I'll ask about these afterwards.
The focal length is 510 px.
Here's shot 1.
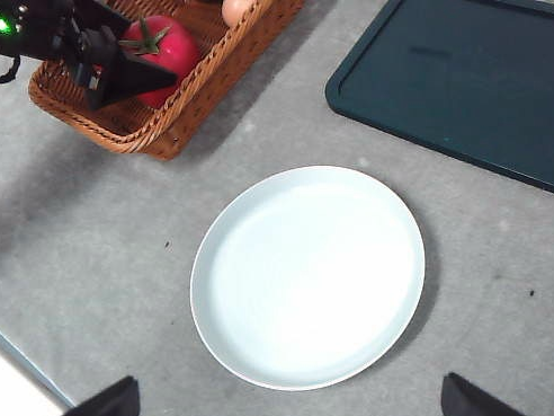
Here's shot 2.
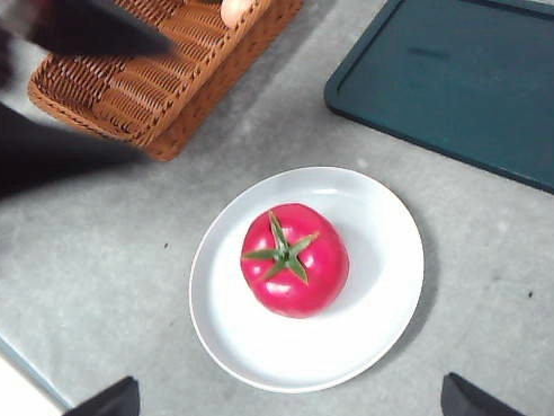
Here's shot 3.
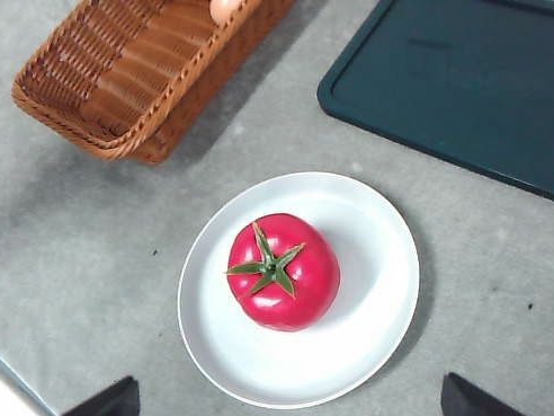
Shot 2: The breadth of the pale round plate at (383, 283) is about 18 centimetres.
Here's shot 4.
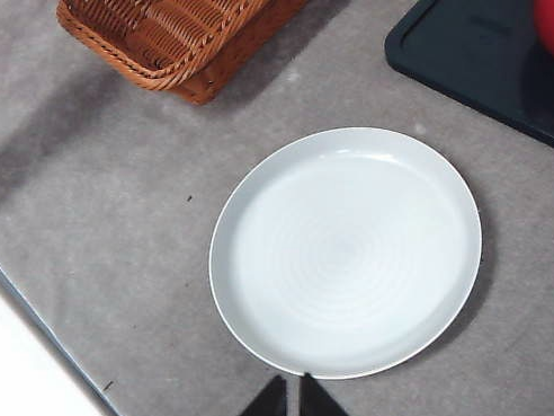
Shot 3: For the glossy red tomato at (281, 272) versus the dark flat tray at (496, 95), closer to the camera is the glossy red tomato.
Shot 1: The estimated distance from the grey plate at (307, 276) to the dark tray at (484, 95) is 21 centimetres.
